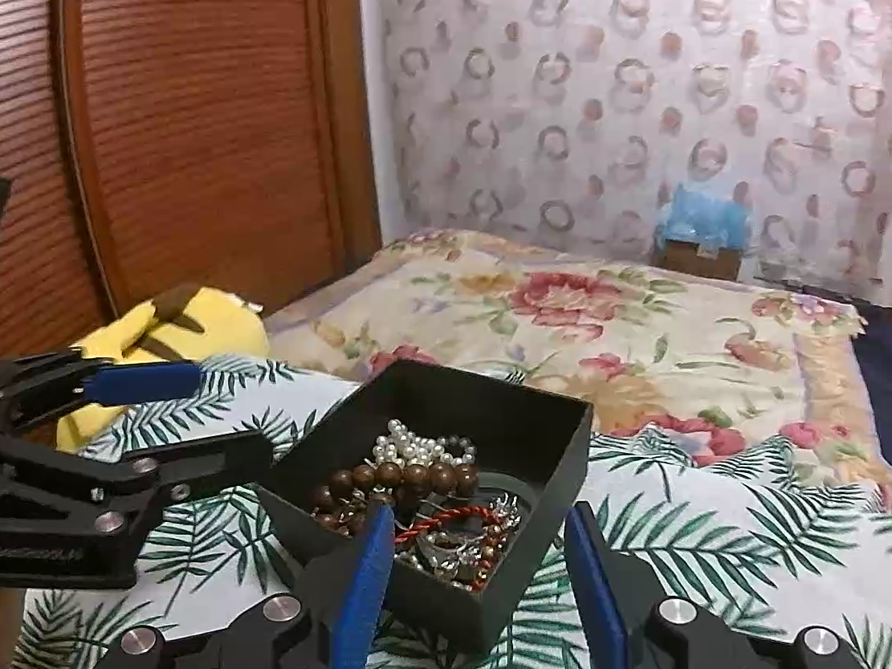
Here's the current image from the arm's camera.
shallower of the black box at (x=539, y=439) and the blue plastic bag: black box
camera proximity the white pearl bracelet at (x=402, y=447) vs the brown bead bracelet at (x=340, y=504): brown bead bracelet
